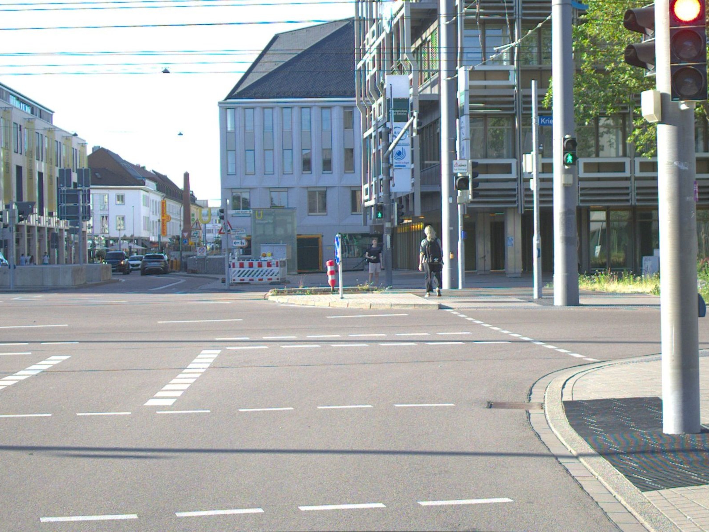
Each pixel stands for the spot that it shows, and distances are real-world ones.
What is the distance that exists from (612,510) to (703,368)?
8811mm

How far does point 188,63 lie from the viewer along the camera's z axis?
36937 mm

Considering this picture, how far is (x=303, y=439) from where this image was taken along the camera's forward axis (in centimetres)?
1143

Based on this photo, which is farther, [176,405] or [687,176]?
[687,176]

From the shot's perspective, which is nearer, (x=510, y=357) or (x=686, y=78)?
(x=510, y=357)

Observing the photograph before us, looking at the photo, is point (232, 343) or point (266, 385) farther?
point (232, 343)

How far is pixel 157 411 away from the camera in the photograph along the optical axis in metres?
13.2

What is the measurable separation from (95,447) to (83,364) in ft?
24.4

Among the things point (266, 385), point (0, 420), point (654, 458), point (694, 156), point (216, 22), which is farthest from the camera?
point (694, 156)

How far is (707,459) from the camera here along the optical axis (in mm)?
10111

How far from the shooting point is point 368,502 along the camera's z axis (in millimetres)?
8617

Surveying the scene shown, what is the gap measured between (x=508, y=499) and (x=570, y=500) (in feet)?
1.20

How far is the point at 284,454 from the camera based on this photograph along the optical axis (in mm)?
10588

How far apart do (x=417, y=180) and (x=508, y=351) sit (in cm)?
4747

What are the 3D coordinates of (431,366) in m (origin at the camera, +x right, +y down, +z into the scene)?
(0.90, 1.16, 17.71)

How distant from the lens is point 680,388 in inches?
580

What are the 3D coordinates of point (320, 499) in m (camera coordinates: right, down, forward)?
(-0.19, 1.34, 8.78)

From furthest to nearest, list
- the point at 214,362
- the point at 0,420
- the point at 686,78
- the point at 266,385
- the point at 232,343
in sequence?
the point at 686,78
the point at 232,343
the point at 214,362
the point at 266,385
the point at 0,420

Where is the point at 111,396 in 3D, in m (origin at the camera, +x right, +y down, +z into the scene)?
(-2.30, 1.23, 14.44)

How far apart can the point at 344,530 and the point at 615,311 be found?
20.3m

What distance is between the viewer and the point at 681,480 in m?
9.31

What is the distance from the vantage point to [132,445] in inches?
437

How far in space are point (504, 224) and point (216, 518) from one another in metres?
66.9
